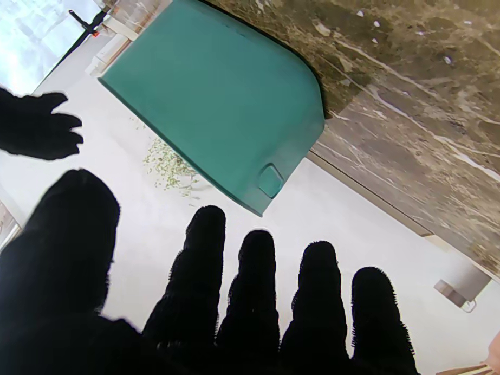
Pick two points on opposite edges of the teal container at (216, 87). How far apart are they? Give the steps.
Actual size ≈ 23.6 cm
Edge pixels: (148, 27), (300, 160)
Size in the image = √((300 − 148)² + (160 − 27)²) = 202 px
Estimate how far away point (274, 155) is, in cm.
29.9
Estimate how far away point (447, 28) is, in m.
0.155
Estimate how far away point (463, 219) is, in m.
0.330
